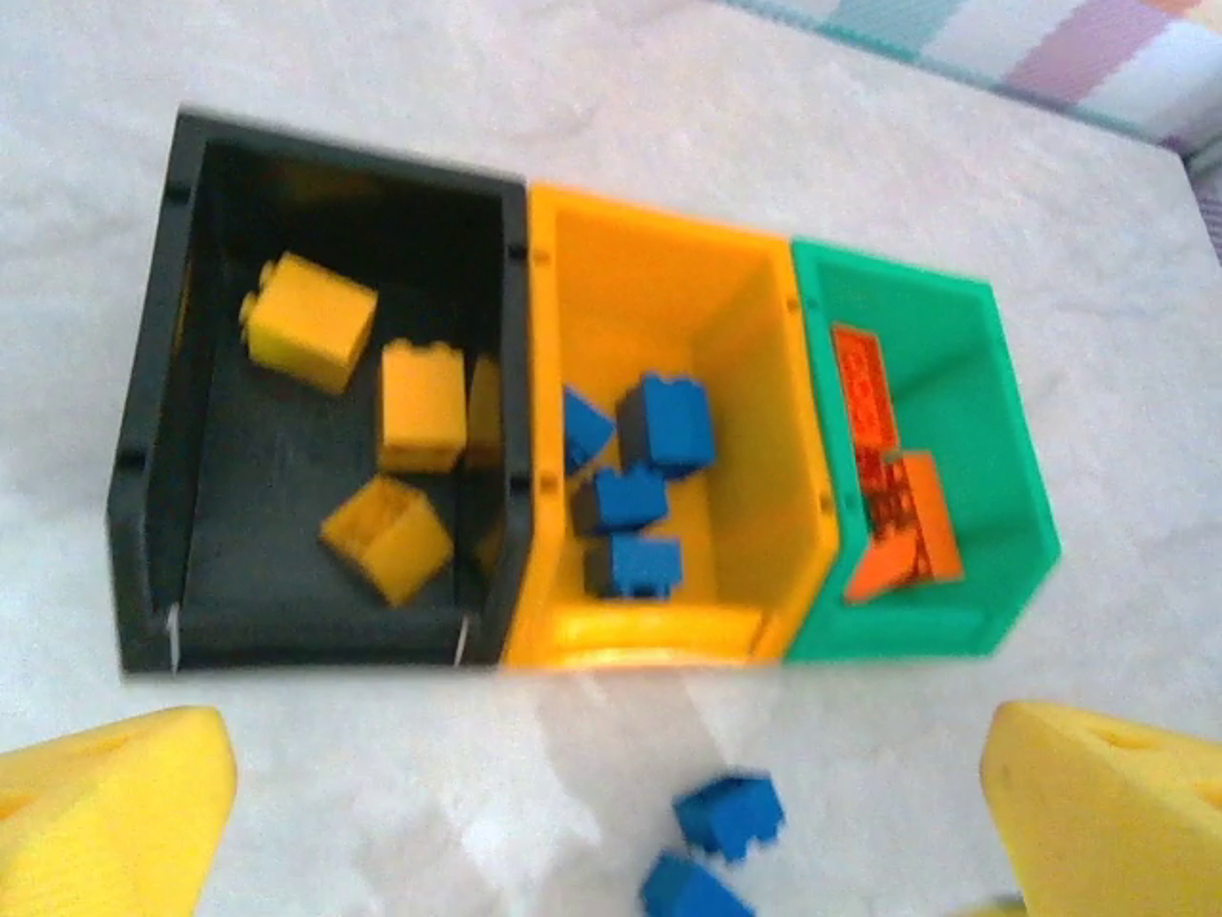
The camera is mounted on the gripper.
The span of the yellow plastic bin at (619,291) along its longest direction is 18.1 cm.
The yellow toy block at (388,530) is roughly 4.3 cm across.
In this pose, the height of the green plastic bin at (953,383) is 8.0 cm.
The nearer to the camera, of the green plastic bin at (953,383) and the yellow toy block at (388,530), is the yellow toy block.
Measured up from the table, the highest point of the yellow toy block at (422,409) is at 3.6 cm.
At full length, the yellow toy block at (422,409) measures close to 4.9 cm.
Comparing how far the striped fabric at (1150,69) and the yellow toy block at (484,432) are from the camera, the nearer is the yellow toy block.
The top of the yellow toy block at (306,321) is 3.5 cm above the table.
